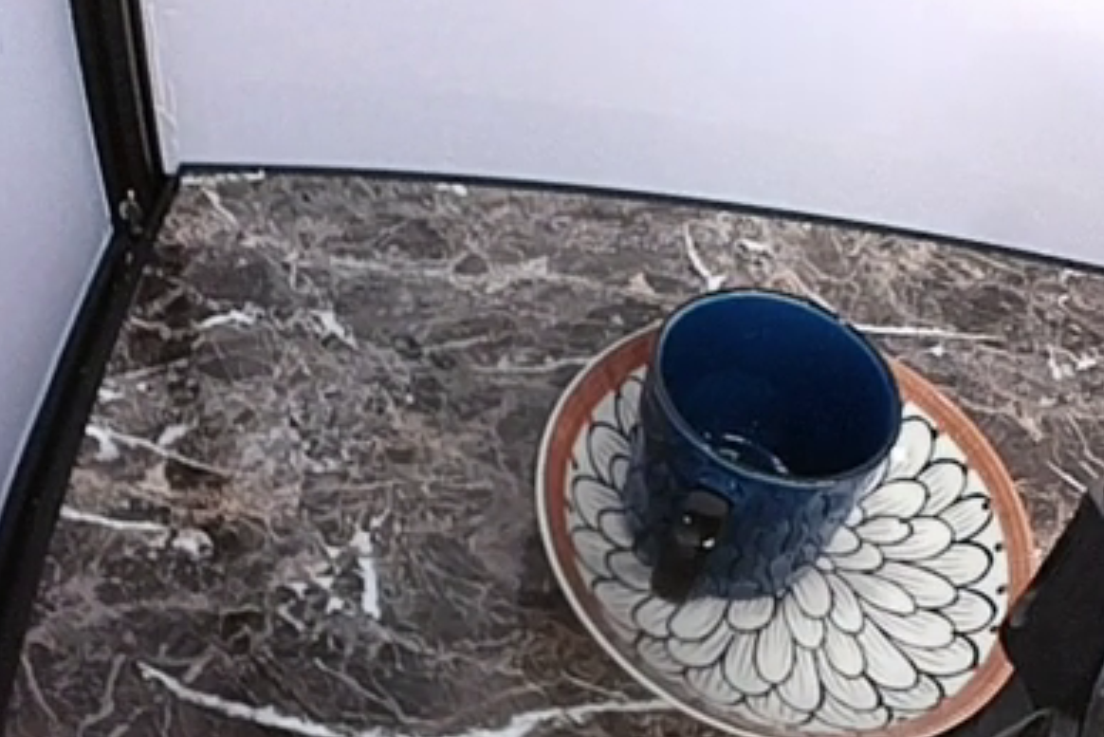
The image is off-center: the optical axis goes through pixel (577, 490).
Give the 3D coordinates of the dark blue mug relative to the camera origin, in millimeters, with the axis convention x forward, y left, z up. Answer: 376, -74, 34
